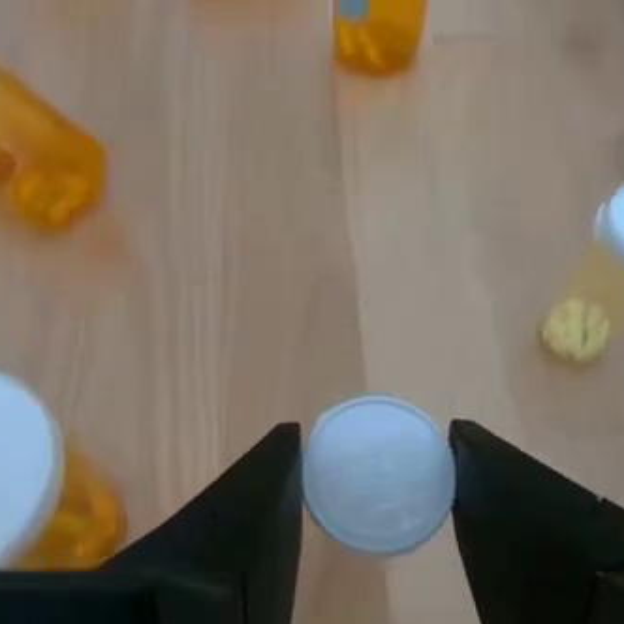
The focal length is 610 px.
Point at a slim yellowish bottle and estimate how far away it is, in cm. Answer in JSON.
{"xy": [378, 40], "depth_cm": 25.2}
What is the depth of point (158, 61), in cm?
27.2
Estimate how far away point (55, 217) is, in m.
0.22
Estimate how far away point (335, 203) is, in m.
0.23
